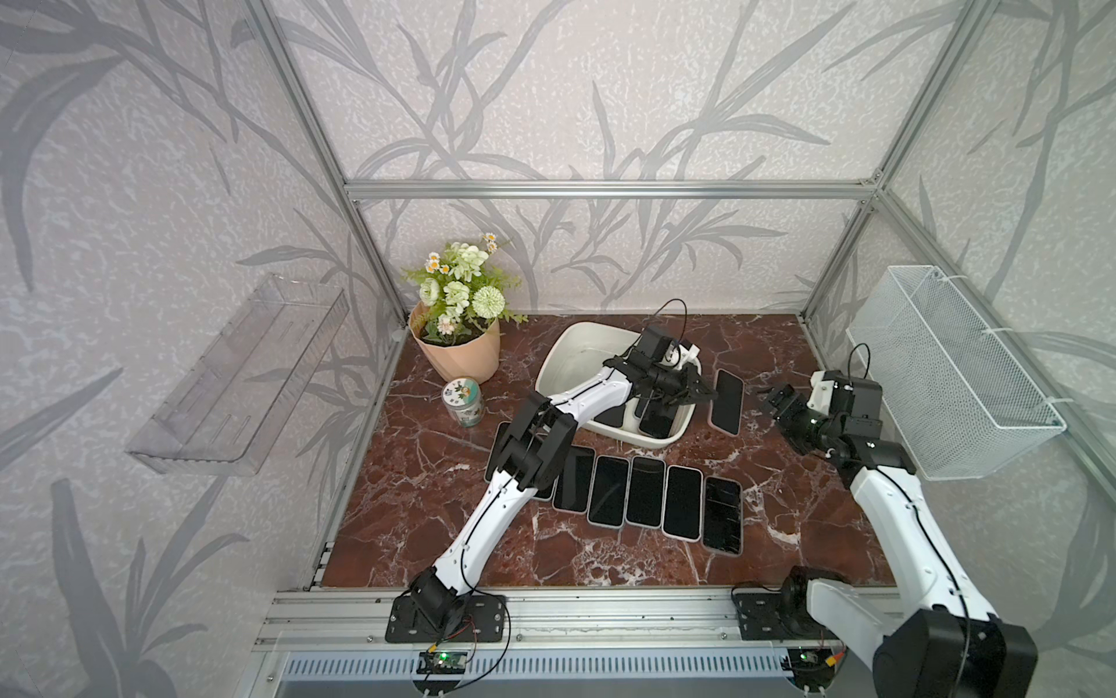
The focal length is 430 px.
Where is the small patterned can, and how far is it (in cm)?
(462, 398), 95.0 cm
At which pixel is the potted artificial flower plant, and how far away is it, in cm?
(455, 324), 95.1 cm
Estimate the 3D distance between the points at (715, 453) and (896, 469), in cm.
43.7
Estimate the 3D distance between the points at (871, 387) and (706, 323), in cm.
62.2
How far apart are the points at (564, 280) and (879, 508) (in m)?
0.880
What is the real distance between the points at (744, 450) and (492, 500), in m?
0.586
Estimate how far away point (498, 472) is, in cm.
66.1
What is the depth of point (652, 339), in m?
0.846
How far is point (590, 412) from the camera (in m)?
0.691
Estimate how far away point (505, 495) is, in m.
0.648
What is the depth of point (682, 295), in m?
1.234
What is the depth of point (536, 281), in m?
1.193
